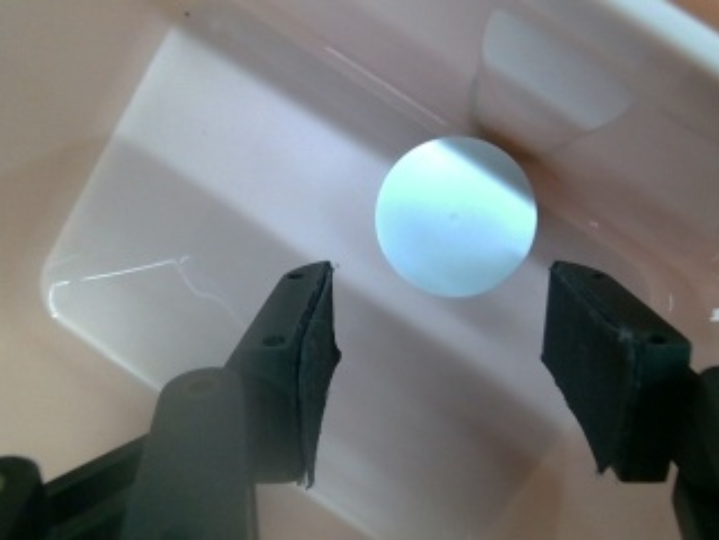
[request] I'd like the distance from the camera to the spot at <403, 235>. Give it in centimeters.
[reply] Somewhere near 12.2 centimeters.
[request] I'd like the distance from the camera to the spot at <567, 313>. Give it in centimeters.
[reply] Somewhere near 9.0 centimeters.
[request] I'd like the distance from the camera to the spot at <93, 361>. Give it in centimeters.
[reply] Somewhere near 20.0 centimeters.
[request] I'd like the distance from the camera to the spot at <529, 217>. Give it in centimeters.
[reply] Somewhere near 11.7 centimeters.
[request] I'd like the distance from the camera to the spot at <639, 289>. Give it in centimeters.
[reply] Somewhere near 16.6 centimeters.
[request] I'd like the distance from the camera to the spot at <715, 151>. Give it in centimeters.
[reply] Somewhere near 15.6 centimeters.
